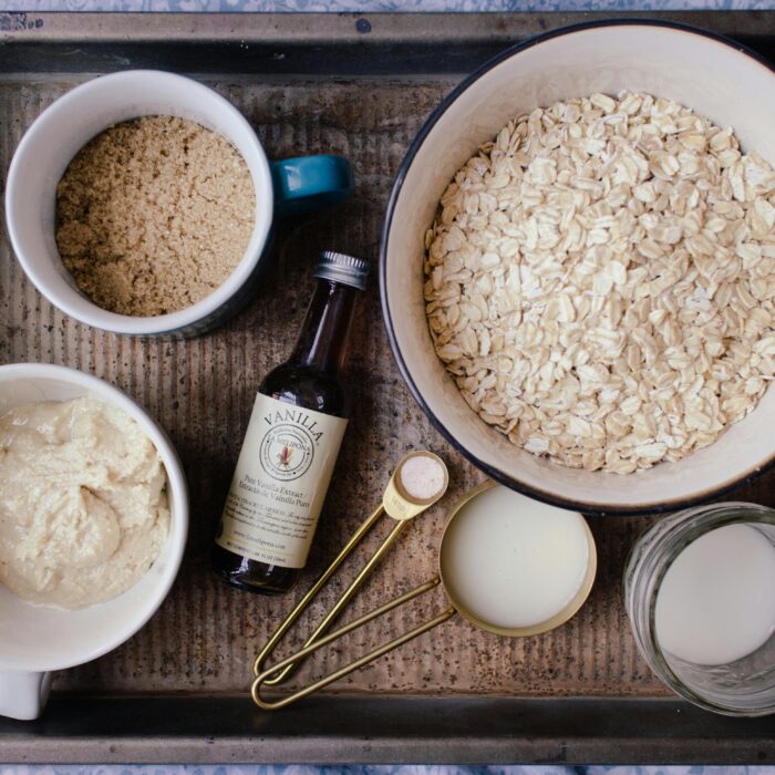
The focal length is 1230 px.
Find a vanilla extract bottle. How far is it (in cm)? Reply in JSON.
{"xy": [292, 444], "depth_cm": 48.6}
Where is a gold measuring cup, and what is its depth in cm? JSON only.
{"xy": [427, 624], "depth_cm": 50.9}
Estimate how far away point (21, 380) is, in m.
0.482
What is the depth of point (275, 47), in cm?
50.1
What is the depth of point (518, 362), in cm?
46.8
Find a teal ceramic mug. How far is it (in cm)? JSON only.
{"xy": [125, 106], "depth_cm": 48.3}
